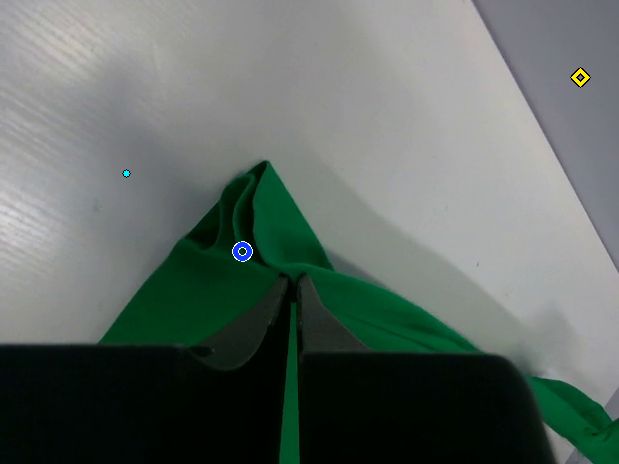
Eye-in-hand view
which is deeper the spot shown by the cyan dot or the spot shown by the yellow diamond spot shown by the yellow diamond
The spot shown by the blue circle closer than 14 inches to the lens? Yes
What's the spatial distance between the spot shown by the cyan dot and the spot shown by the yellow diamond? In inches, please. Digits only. 13.3
